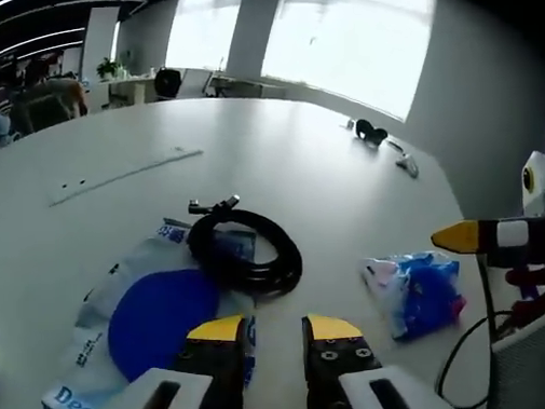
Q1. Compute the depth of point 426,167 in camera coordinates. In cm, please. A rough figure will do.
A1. Looks like 90 centimetres.

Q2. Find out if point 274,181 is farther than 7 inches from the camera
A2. Yes

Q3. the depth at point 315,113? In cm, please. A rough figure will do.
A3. Roughly 124 centimetres.

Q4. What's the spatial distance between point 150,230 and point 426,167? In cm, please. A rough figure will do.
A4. Approximately 112 centimetres.

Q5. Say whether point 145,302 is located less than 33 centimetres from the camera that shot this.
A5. Yes

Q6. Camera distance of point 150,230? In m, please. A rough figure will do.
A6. The depth is 0.22 metres.

